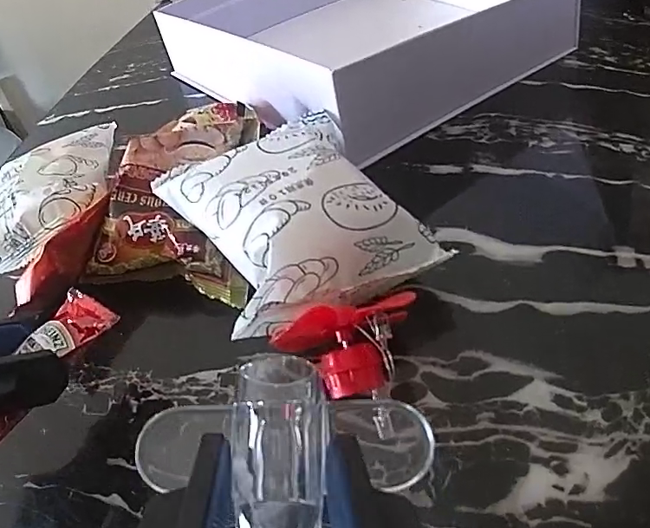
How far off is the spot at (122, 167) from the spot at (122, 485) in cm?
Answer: ~14.0 cm.
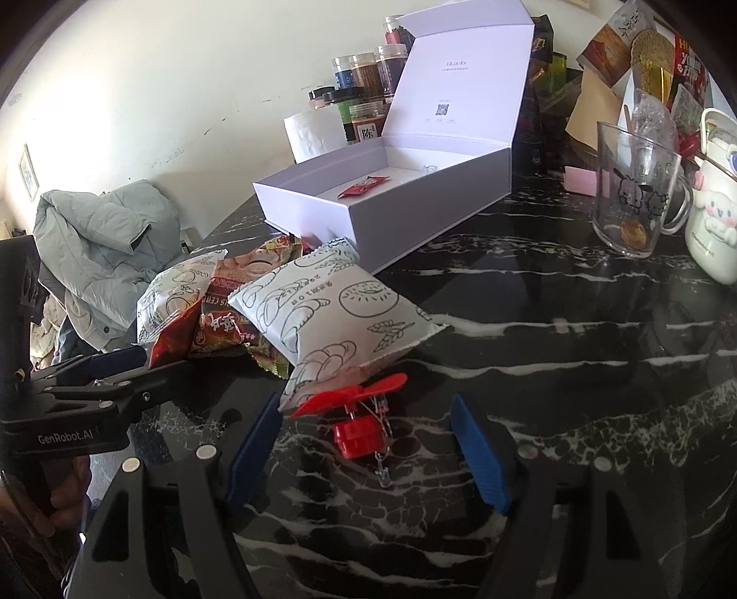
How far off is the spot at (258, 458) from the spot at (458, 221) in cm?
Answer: ~24.5 cm.
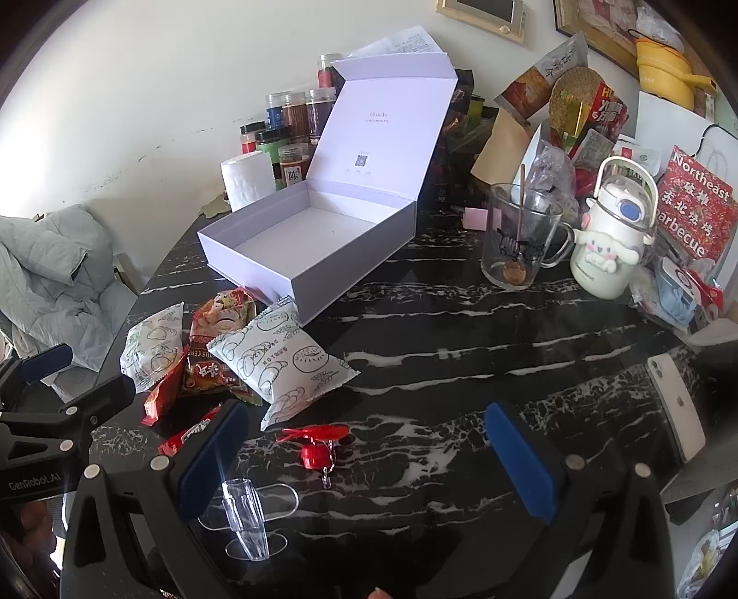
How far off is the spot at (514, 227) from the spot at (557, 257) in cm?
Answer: ~10.4 cm.
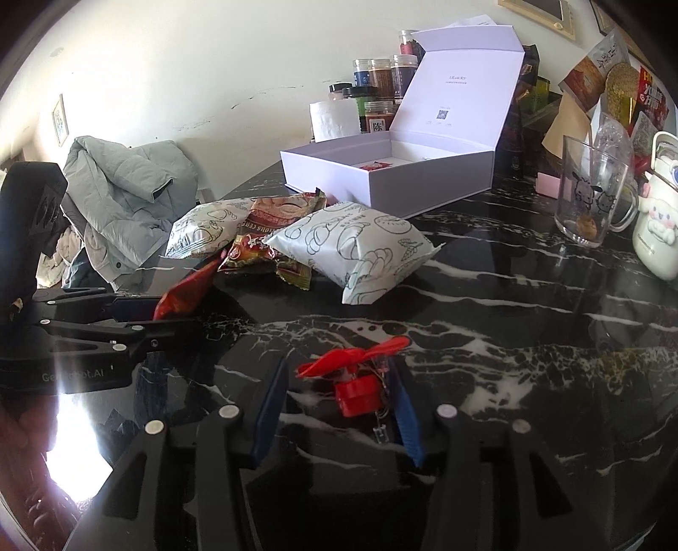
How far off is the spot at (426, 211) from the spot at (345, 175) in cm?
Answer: ~9.6 cm.
